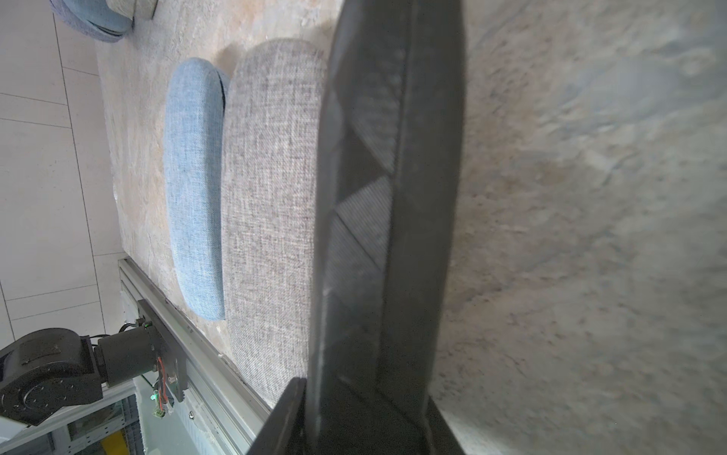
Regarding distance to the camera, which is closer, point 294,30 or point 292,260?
point 292,260

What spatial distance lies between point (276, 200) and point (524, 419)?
11.4 cm

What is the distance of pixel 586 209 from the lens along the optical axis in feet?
0.220

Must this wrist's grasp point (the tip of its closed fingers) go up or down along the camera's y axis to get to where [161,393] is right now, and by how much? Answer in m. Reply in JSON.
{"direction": "down", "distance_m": 0.149}

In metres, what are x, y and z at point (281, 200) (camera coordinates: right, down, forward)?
(-0.029, -0.014, 0.102)

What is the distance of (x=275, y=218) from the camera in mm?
105

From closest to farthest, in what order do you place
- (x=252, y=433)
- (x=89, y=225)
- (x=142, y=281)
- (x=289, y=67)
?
(x=289, y=67)
(x=252, y=433)
(x=142, y=281)
(x=89, y=225)

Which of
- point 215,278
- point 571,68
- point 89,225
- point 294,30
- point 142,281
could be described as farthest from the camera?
point 89,225

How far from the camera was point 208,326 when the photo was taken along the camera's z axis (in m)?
0.268

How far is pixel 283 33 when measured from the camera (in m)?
0.136

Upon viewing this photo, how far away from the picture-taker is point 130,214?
0.475 meters

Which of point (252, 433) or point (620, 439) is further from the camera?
point (252, 433)

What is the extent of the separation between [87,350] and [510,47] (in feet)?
1.681

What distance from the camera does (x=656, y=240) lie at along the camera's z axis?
0.060 metres

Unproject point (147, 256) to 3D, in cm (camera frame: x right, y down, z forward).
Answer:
(-33.4, 2.8, 41.4)

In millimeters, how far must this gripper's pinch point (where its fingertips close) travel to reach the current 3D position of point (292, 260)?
50

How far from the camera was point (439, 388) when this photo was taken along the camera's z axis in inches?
4.01

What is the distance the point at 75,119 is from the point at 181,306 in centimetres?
48.2

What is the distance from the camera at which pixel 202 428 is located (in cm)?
30.3

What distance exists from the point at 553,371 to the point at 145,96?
1.495 feet

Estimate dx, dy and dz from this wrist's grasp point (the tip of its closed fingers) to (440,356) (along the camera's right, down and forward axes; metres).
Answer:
(0.034, -0.007, 0.005)

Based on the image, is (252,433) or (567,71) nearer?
(567,71)

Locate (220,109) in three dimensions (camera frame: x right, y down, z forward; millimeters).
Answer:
(-77, -69, 147)

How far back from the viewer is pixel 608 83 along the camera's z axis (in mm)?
62

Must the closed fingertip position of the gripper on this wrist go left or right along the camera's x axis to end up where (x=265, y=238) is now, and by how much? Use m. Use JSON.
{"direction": "left", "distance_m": 0.039}

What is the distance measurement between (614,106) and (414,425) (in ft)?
0.290

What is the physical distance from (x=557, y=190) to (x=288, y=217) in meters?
0.088
